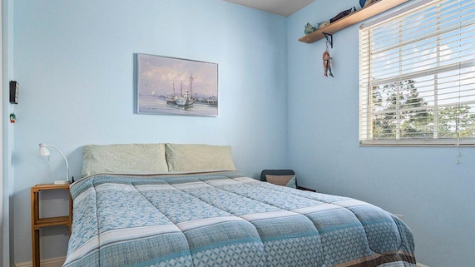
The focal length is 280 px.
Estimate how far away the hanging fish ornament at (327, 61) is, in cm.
311.7
